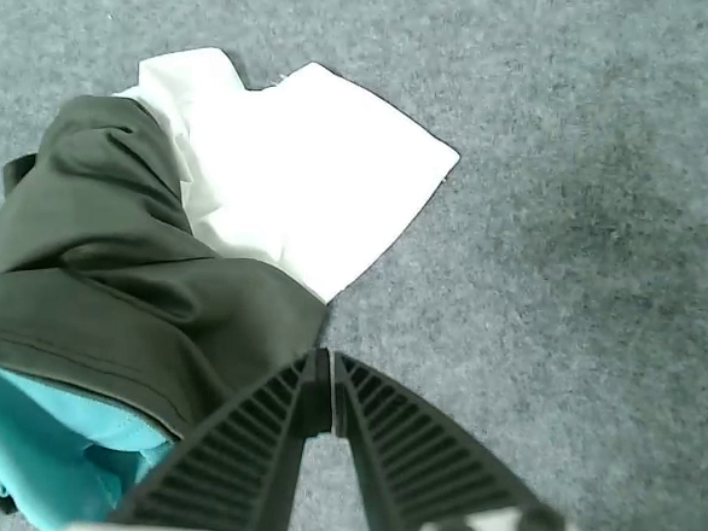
The distance between the camera and the dark shirt located at [98, 260] comes out to 10.0 inches.
The depth of the white shirt located at [314, 173] is 11.4 inches.
From where the picture was taken, the surface at [636, 525] is about 10.5 inches away.
Relative to the camera, the teal shirt located at [36, 438] sits at a depth of 8.4 inches.
The camera sees the surface at [656, 188] at a depth of 10.6 inches.
